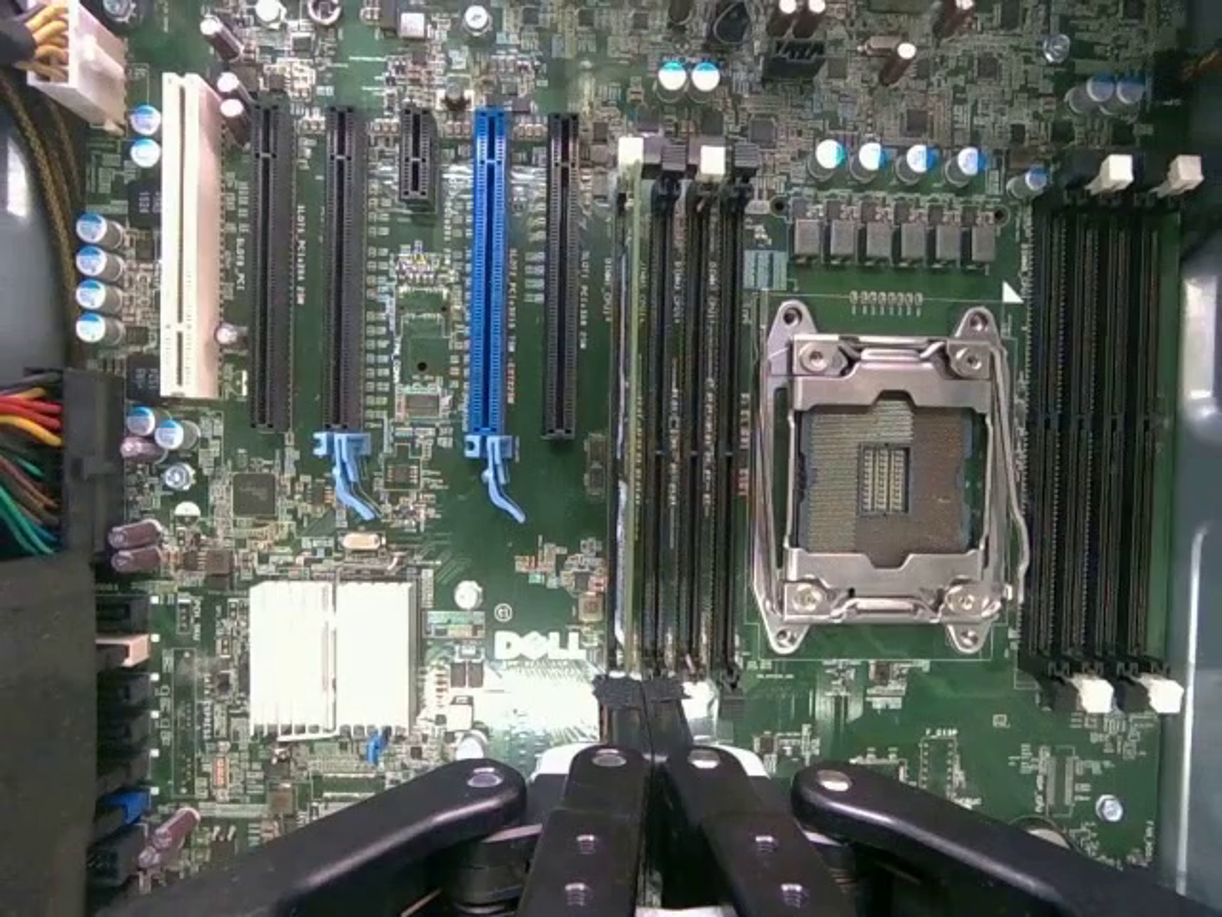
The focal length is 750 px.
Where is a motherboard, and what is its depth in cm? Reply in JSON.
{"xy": [711, 344], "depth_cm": 21.9}
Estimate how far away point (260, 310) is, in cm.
21.0
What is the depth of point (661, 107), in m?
0.219
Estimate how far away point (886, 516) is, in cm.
22.1
